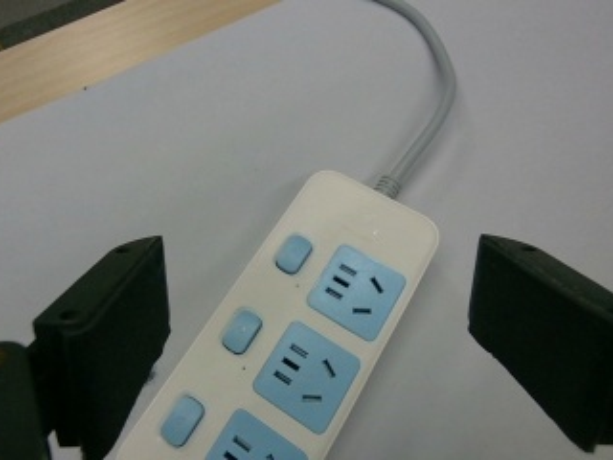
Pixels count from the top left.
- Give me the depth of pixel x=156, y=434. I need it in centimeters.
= 16.2
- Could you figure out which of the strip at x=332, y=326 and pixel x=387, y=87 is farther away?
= pixel x=387, y=87
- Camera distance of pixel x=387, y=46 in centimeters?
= 28.9
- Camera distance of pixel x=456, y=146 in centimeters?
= 25.7
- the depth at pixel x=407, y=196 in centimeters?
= 24.1
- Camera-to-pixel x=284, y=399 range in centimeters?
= 16.7
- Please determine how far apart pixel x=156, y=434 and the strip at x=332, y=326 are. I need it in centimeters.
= 8.3
